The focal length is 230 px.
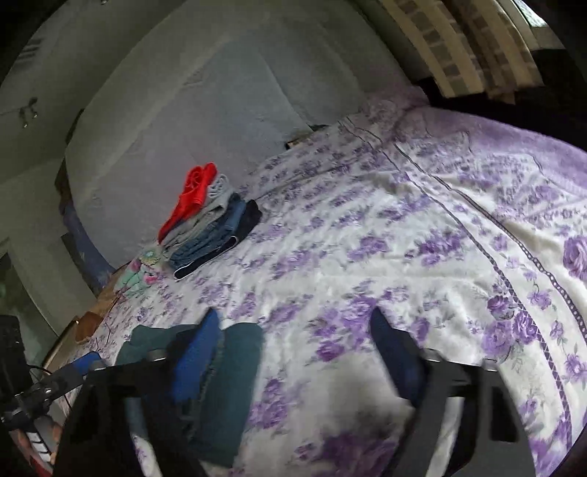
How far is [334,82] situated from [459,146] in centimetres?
54.8

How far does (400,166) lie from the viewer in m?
0.374

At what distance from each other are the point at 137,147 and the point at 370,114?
105.4 cm

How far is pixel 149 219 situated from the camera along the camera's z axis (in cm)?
103.2

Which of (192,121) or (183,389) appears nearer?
(183,389)

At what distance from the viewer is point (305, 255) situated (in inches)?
11.48

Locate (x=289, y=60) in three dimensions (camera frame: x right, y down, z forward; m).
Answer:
(-0.021, -0.683, 0.600)

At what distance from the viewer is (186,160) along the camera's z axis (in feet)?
2.877

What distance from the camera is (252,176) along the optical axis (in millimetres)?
810

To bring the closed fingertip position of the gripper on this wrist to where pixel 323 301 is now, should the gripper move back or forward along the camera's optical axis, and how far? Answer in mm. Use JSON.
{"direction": "forward", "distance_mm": 67}

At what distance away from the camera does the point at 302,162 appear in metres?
0.688

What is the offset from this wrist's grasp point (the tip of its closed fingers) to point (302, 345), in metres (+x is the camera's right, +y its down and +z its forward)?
(0.005, 0.037, 0.035)

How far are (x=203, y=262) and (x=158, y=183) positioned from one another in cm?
67.5

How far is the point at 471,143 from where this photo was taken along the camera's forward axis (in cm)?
28.3

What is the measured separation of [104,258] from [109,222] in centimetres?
41.8

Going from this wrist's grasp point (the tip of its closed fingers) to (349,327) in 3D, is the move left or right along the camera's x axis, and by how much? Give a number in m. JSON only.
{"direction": "right", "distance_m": 0.039}

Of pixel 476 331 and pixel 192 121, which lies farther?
pixel 192 121

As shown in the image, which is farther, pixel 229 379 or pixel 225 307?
pixel 225 307

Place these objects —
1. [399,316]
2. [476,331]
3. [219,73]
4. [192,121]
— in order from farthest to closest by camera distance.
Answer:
[192,121], [219,73], [399,316], [476,331]

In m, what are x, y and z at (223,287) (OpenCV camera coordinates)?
(-0.116, 0.060, 0.352)

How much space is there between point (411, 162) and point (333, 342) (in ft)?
1.181

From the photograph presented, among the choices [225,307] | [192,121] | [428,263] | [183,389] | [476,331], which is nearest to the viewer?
[183,389]

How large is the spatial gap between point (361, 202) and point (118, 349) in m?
0.617

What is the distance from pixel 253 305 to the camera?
0.262 meters

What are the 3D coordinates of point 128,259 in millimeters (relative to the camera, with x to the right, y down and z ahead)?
(-1059, 62, 1150)

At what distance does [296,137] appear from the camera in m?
0.754

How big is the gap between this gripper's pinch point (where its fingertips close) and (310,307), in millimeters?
73
